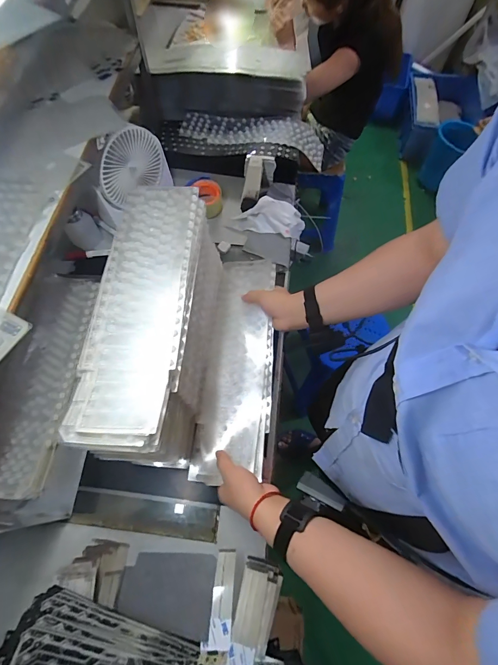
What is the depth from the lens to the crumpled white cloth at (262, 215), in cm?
83.1
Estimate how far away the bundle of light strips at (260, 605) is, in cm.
45.9
